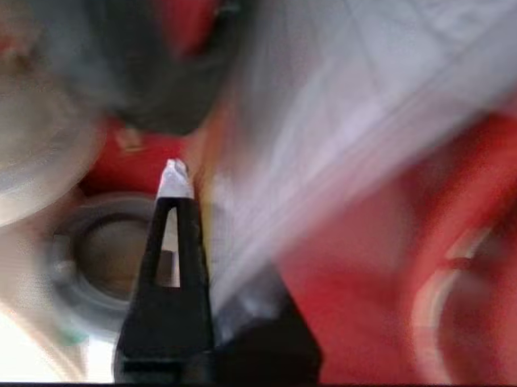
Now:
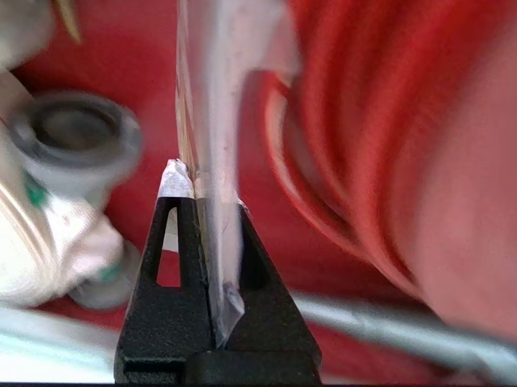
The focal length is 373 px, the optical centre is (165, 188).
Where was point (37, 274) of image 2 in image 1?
out of view
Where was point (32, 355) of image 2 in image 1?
out of view
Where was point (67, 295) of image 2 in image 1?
out of view
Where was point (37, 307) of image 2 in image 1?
out of view
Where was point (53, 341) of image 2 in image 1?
out of view
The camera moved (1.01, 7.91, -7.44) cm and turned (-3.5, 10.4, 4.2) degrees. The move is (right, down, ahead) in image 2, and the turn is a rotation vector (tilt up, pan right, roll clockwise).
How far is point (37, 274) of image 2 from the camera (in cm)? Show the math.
Match in image 1: out of view, so can't triangulate
Estimated depth: about 36.5 cm
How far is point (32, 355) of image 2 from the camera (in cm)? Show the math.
Match in image 1: out of view, so can't triangulate
Estimated depth: about 38.9 cm
